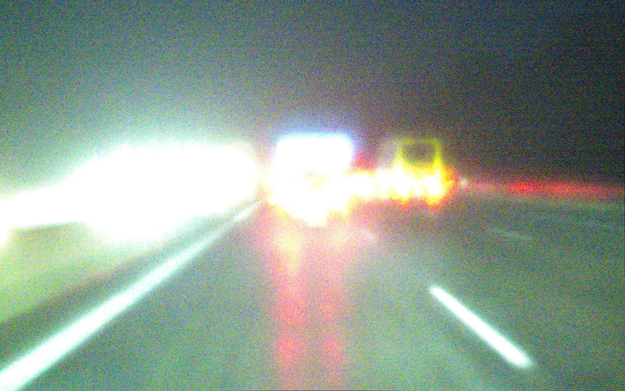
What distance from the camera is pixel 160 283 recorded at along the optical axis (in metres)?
16.0

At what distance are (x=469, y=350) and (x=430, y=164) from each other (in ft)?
198

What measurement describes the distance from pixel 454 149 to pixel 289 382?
62182mm

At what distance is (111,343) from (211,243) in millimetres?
14030

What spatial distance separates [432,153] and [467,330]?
5814 centimetres

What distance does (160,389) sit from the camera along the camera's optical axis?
26.3 ft

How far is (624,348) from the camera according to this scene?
10160 mm

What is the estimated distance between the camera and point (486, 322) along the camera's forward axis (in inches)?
454

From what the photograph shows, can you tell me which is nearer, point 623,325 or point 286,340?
point 286,340

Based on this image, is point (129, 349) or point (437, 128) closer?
point (129, 349)

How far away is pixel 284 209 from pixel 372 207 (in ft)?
7.53

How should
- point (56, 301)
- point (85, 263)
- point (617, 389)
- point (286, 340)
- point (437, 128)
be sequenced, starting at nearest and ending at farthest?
point (617, 389) < point (286, 340) < point (56, 301) < point (85, 263) < point (437, 128)

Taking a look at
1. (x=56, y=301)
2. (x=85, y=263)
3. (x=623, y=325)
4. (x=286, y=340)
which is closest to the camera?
(x=286, y=340)

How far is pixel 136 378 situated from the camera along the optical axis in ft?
27.3

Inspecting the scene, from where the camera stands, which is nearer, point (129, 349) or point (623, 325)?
point (129, 349)

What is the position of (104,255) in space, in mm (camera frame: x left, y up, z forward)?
(3203, -990, 17310)

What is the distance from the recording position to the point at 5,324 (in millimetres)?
11004

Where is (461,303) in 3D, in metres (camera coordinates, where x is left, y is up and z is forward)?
(-1.81, -1.34, 13.37)

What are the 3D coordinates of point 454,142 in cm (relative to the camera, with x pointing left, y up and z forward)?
(-897, 304, 6959)

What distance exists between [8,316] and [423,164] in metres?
59.3

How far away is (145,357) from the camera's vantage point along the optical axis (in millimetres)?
9190

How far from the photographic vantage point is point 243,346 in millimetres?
10008

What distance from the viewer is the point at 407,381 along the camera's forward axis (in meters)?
8.25
